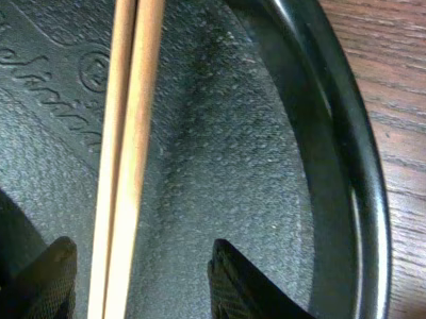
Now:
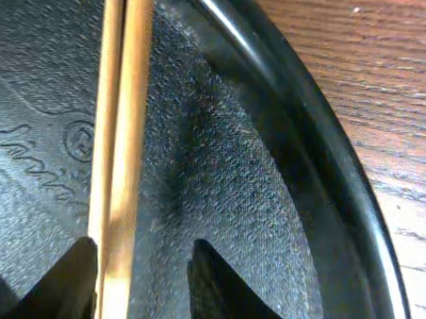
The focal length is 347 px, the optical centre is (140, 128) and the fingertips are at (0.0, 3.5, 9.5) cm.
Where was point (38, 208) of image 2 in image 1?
[53, 139]
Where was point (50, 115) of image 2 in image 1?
[66, 46]
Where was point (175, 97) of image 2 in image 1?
[186, 28]
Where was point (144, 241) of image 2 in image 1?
[152, 168]
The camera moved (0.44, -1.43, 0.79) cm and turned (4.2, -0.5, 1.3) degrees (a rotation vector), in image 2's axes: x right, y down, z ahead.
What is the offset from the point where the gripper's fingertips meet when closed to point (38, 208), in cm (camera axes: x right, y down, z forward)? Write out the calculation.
Match in image 1: (53, 139)
Lens distortion: small
With the camera's turn undone = (53, 139) rotated by (-4.2, 0.5, -1.3) degrees = (56, 166)
Disparity in y = 166 - 208 = -42 px
Pixels from centre = 166 - 128 = 38 px
Depth = (focal length * move down - pixels from centre * move ahead) / disparity = (347 * (-1.43) - 38 * 0.79) / (-42) = (-496.21 - 30.02) / (-42) = -526.23 / (-42) = 12.5 cm
Right of the camera = (x - centre x) * depth / focal length = (38 - 140) * 12.5 / 347 = -3.7 cm
Down from the camera = (y - centre y) * depth / focal length = (208 - 128) * 12.5 / 347 = 2.9 cm
Offset = (right, down, depth) - fingertips = (-3.7, 2.9, 12.5) - (0.0, 3.5, 9.5) = (-3.7, -0.6, 3.0) cm
Is that point where the fingertips would close? no
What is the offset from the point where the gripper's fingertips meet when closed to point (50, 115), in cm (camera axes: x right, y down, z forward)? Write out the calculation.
Match in image 1: (66, 46)
Lens distortion: small
With the camera's turn undone = (66, 46) rotated by (-4.2, 0.5, -1.3) degrees = (69, 74)
Disparity in y = 74 - 115 = -41 px
Pixels from centre = 74 - 128 = -54 px
Depth = (focal length * move down - pixels from centre * move ahead) / disparity = (347 * (-1.43) - (-54) * 0.79) / (-41) = (-496.21 - (-42.66)) / (-41) = -453.55 / (-41) = 11.1 cm
Right of the camera = (x - centre x) * depth / focal length = (50 - 140) * 11.1 / 347 = -2.9 cm
Down from the camera = (y - centre y) * depth / focal length = (115 - 128) * 11.1 / 347 = -0.4 cm
Offset = (right, down, depth) - fingertips = (-2.9, -0.4, 11.1) - (0.0, 3.5, 9.5) = (-2.9, -3.9, 1.6) cm
Is that point where the fingertips would close? no
